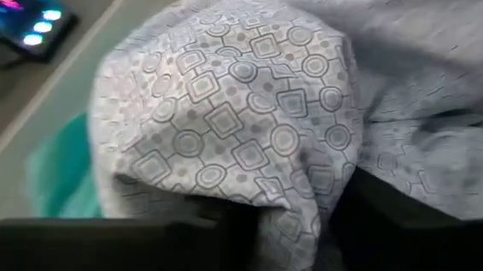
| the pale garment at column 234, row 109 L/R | left |
